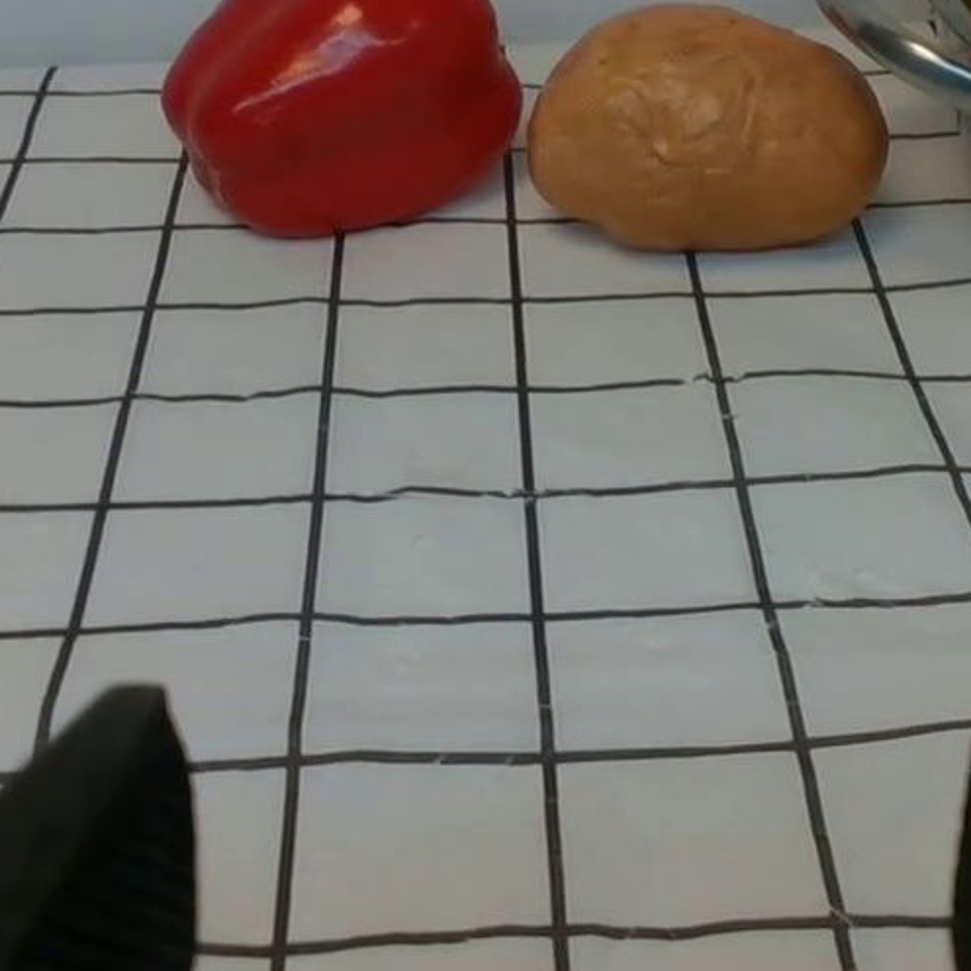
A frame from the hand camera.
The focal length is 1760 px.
I need the red pepper near (343, 75) at the brown potato near (707, 128). Do I move it left or right in the picture?

right

Considering only width, is the brown potato near (707, 128) too wide to pass between fingers opened to 0.2 m?

no

